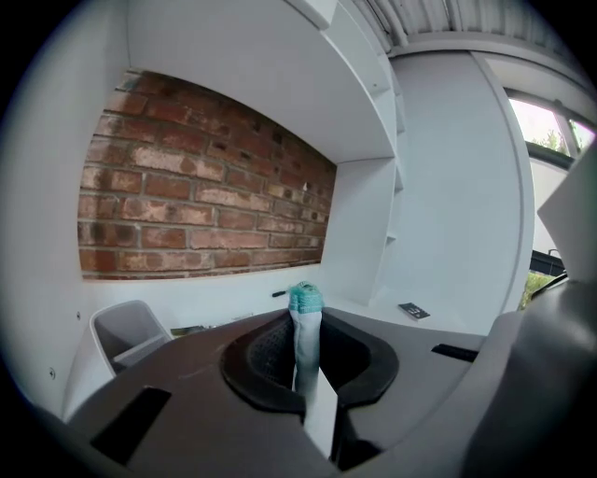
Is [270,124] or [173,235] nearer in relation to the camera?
[173,235]

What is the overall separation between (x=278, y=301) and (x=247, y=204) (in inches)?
11.78

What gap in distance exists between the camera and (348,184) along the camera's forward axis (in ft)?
1.635

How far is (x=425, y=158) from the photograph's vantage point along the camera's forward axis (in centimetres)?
53.3

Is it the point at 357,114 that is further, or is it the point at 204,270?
the point at 204,270

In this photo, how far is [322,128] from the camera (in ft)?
1.091

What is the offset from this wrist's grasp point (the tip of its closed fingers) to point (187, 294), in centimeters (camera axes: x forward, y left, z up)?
(12.8, 25.3, -6.6)

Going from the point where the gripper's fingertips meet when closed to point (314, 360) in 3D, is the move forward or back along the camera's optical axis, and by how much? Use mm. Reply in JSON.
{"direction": "back", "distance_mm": 30}

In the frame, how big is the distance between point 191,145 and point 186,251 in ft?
0.858

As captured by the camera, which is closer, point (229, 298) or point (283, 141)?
point (229, 298)

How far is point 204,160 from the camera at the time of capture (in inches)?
11.12

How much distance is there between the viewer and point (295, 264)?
1.960ft

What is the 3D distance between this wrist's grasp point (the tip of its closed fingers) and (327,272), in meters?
0.450

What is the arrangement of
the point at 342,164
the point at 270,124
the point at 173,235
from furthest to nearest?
the point at 342,164 > the point at 270,124 > the point at 173,235

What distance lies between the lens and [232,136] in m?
0.314

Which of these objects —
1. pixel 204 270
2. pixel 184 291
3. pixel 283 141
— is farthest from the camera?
pixel 283 141

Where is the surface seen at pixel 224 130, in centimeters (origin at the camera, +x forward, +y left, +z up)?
(29.3, 20.9, 28.6)

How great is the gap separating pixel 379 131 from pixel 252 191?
1.280ft

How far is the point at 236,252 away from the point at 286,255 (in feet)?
0.677

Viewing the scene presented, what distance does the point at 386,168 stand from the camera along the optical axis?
402mm

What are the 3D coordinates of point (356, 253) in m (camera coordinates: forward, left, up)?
(0.470, -0.185, -0.053)

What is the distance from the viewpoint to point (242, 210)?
0.390 metres

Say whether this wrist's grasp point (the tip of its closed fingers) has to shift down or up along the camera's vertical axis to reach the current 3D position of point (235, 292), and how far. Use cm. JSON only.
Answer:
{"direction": "down", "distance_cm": 8.4}

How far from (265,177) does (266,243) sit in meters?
0.215

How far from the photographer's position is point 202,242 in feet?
1.060

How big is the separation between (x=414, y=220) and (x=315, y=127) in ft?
1.985

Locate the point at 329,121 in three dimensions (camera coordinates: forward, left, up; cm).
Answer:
(30.0, -6.8, 29.9)
